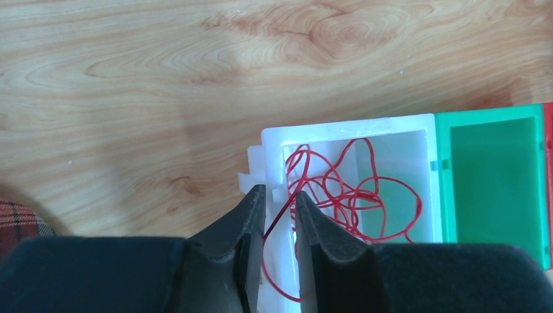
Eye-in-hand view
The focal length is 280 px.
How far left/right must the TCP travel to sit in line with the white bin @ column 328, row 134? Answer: Right: 26 millimeters
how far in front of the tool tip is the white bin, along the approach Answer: Around 29 millimeters
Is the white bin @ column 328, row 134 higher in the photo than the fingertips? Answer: Yes
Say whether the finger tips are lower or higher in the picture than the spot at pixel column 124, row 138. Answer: Lower
